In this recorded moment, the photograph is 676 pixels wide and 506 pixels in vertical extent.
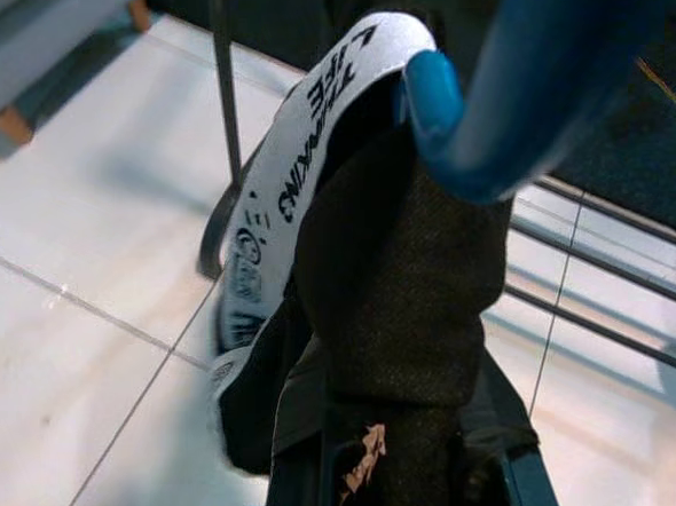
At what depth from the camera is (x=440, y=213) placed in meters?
0.064

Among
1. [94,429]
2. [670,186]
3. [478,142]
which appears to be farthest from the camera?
[670,186]

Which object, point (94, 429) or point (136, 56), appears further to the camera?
point (136, 56)

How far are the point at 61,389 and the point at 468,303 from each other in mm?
726

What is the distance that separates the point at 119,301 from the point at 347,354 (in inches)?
28.29

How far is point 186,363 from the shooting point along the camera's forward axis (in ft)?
2.222

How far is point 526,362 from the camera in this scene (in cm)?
73.2

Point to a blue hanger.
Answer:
(507, 99)

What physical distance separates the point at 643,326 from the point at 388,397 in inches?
34.83

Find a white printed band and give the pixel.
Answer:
(301, 156)

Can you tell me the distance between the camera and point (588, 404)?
0.710 m

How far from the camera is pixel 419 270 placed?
6.4 cm

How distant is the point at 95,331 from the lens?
2.234 ft

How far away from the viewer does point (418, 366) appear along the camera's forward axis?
2.52 inches

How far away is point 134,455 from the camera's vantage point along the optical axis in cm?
62.1

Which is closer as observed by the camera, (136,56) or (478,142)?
(478,142)

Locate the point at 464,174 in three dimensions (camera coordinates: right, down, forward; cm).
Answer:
(1.8, -1.1, 6.5)

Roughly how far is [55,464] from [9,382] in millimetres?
132

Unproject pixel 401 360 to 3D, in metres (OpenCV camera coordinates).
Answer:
(0.009, 0.015, 0.064)
